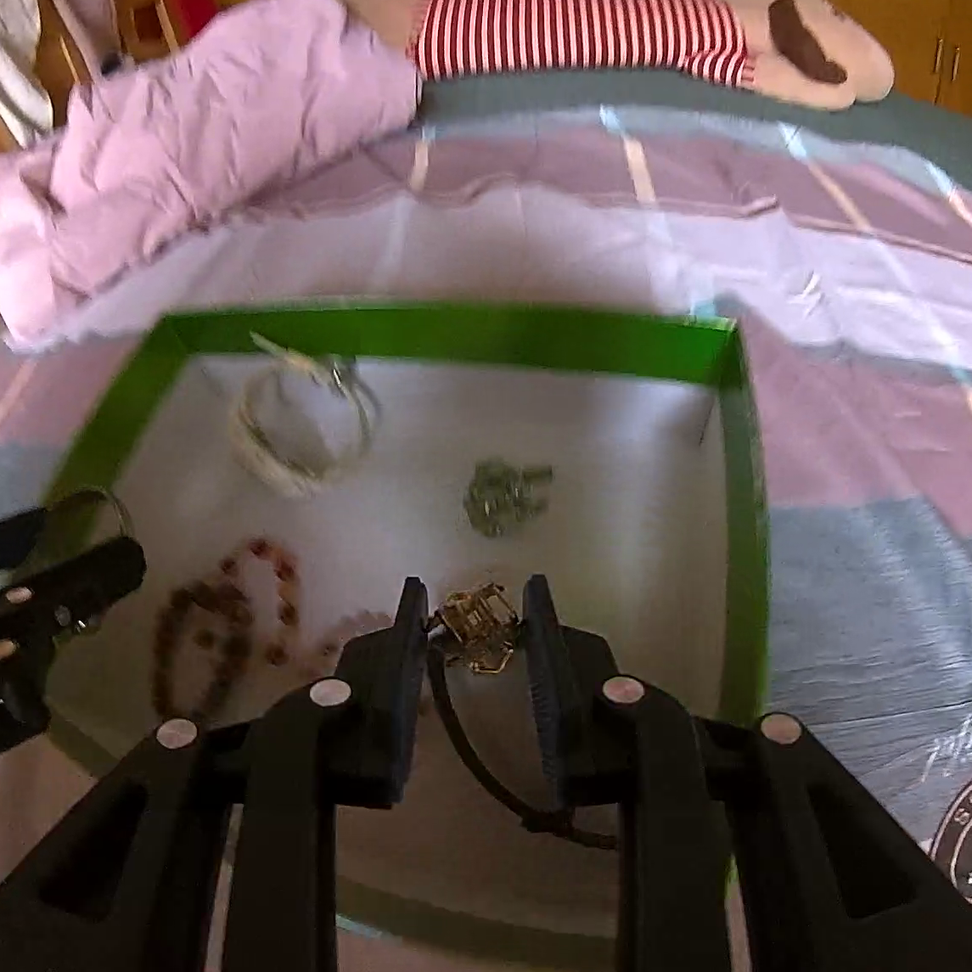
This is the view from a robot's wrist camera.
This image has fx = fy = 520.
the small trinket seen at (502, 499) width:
35mm
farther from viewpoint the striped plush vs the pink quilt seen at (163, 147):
the striped plush
